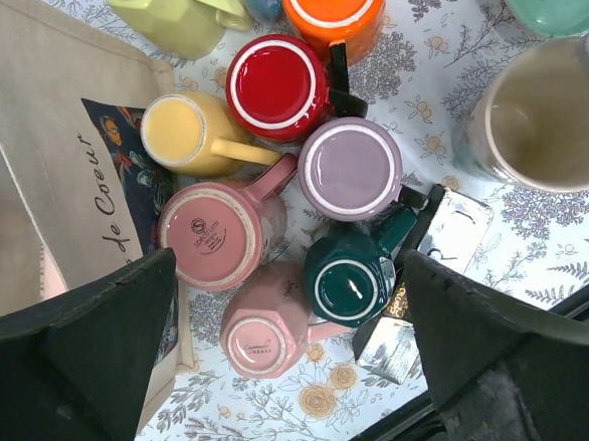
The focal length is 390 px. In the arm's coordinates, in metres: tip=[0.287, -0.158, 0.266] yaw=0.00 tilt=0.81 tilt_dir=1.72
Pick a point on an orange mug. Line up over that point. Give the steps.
Orange mug: pixel (334, 1)
Spot straight below the gripper: (320, 216)
Gap right in the picture ≈ 0.008 m
Gap up in the picture ≈ 0.166 m
Picture right, in the arm's axes = (cos(yaw), sin(yaw)) = (cos(0.00), sin(0.00)) = (1.000, 0.000)
Picture up, in the arm's axes = (-sin(yaw), cos(yaw)) = (0.000, 1.000)
Move = gap right × picture right + gap up × picture up = 0.008 × (1.000, 0.000) + 0.166 × (0.000, 1.000) = (0.008, 0.166) m
New position = tip + move = (0.287, -0.158) + (0.008, 0.166) = (0.295, 0.008) m
Length of the move = √(0.008² + 0.166²) = 0.166 m
Lined up already (within 0.02 m)? 0.166 ≥ 0.02, so no
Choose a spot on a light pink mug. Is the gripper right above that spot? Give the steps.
Light pink mug: pixel (222, 227)
Spot straight below the gripper: (320, 216)
Gap right in the picture ≈ -0.072 m
Gap up in the picture ≈ -0.008 m
Picture right, in the arm's axes = (cos(yaw), sin(yaw)) = (cos(0.00), sin(0.00)) = (1.000, 0.000)
Picture up, in the arm's axes = (-sin(yaw), cos(yaw)) = (0.000, 1.000)
Move = gap right × picture right + gap up × picture up = -0.072 × (1.000, 0.000) + (-0.008) × (0.000, 1.000) = (-0.072, -0.008) m
New position = tip + move = (0.287, -0.158) + (-0.072, -0.008) = (0.215, -0.166) m
Length of the move = √((-0.072)² + (-0.008)²) = 0.072 m
Lined up (within 0.02 m)? 0.072 ≥ 0.02, so no
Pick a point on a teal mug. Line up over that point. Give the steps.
Teal mug: pixel (349, 272)
Spot straight below the gripper: (320, 216)
Gap right in the picture ≈ 0.024 m
Gap up in the picture ≈ -0.038 m
Picture right, in the arm's axes = (cos(yaw), sin(yaw)) = (cos(0.00), sin(0.00)) = (1.000, 0.000)
Picture up, in the arm's axes = (-sin(yaw), cos(yaw)) = (0.000, 1.000)
Move = gap right × picture right + gap up × picture up = 0.024 × (1.000, 0.000) + (-0.038) × (0.000, 1.000) = (0.024, -0.038) m
New position = tip + move = (0.287, -0.158) + (0.024, -0.038) = (0.311, -0.196) m
Length of the move = √(0.024² + (-0.038)²) = 0.045 m
Lined up already (within 0.02 m)? 0.045 ≥ 0.02, so no
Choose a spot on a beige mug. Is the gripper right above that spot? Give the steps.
Beige mug: pixel (191, 135)
Spot straight below the gripper: (320, 216)
Gap right in the picture ≈ -0.101 m
Gap up in the picture ≈ 0.063 m
Picture right, in the arm's axes = (cos(yaw), sin(yaw)) = (cos(0.00), sin(0.00)) = (1.000, 0.000)
Picture up, in the arm's axes = (-sin(yaw), cos(yaw)) = (0.000, 1.000)
Move = gap right × picture right + gap up × picture up = -0.101 × (1.000, 0.000) + 0.063 × (0.000, 1.000) = (-0.101, 0.063) m
New position = tip + move = (0.287, -0.158) + (-0.101, 0.063) = (0.186, -0.095) m
Length of the move = √((-0.101)² + 0.063²) = 0.119 m
Lined up (within 0.02 m)? 0.119 ≥ 0.02, so no
